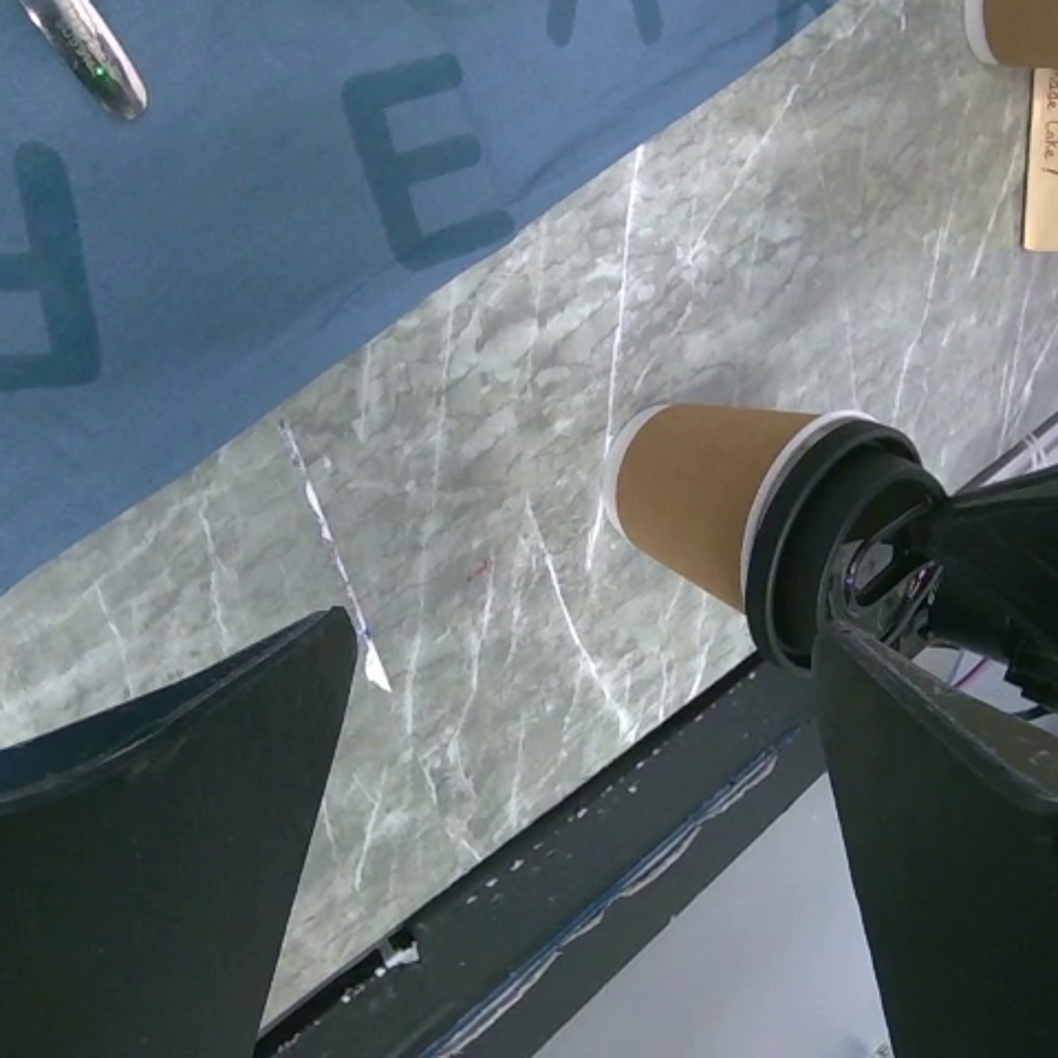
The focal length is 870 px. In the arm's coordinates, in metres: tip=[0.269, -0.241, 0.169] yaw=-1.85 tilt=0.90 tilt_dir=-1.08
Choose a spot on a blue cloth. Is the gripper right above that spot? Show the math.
Blue cloth: at (128, 287)
Spot straight below the gripper: (249, 475)
Error right in the picture ≈ -0.027 m
Error up in the picture ≈ 0.056 m
Picture right, in the arm's axes = (cos(yaw), sin(yaw)) = (cos(-1.85), sin(-1.85)) = (-0.276, -0.961)
Picture up, in the arm's axes = (-sin(yaw), cos(yaw)) = (0.961, -0.276)
Move = error right × picture right + error up × picture up = -0.027 × (-0.276, -0.961) + 0.056 × (0.961, -0.276) = (0.061, 0.010) m
Goal = tip + move = (0.269, -0.241) + (0.061, 0.010) = (0.330, -0.231) m
Length of the move = √(0.061² + 0.010²) = 0.062 m
Lined up (within 0.02 m)? 0.062 ≥ 0.02, so no
